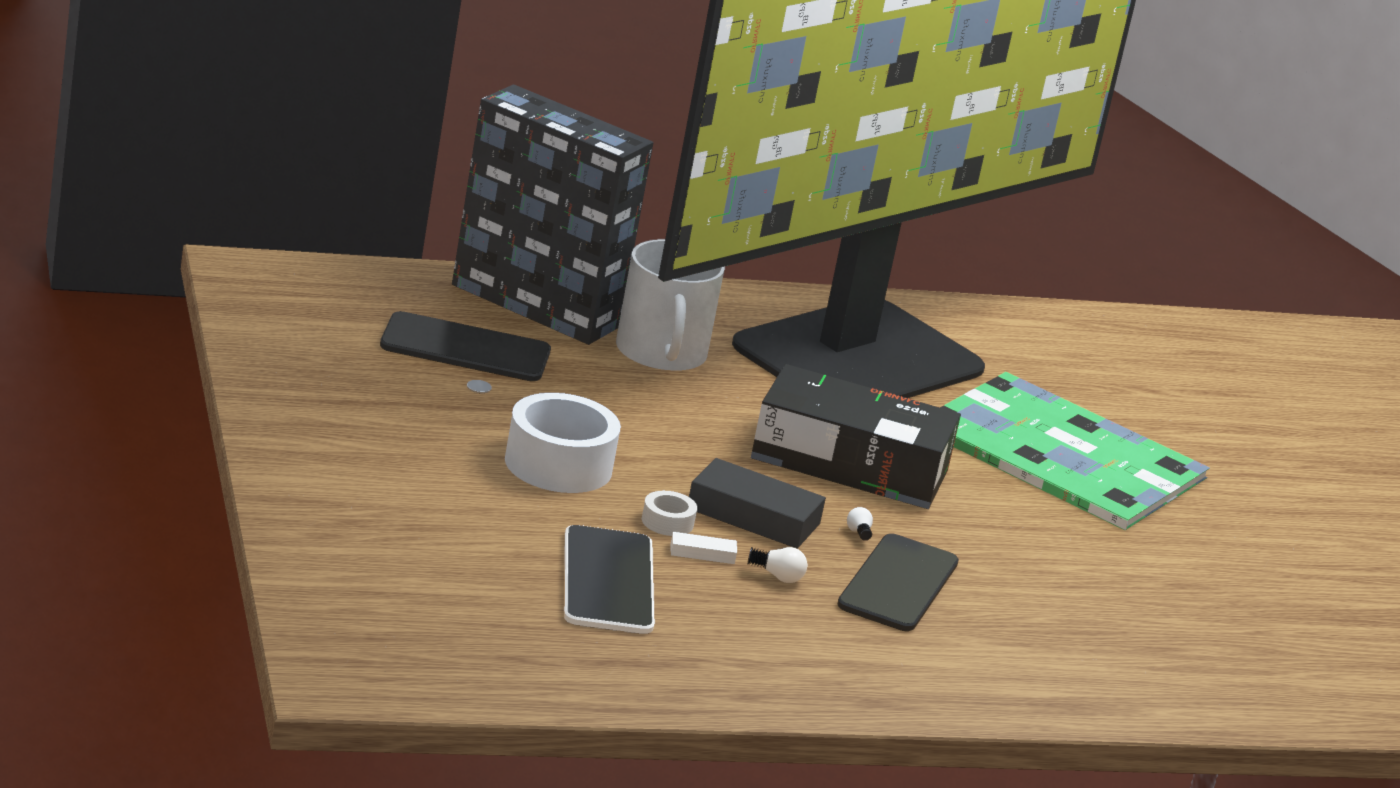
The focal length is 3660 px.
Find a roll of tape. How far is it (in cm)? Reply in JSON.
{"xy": [562, 442], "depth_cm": 327.1}
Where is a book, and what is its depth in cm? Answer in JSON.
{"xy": [1070, 451], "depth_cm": 350.7}
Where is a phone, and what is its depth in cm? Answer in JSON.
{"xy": [898, 582], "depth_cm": 323.4}
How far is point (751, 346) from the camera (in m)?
3.59
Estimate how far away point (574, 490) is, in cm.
329.1
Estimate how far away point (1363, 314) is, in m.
5.97
